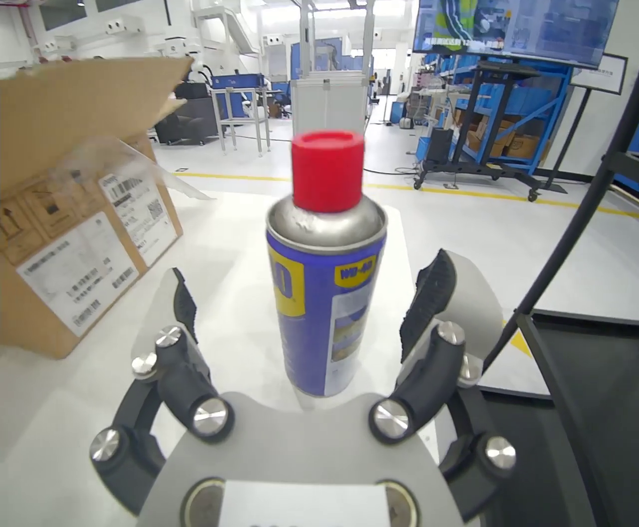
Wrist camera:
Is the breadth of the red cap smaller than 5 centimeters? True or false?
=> True
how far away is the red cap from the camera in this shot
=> 9.4 centimeters
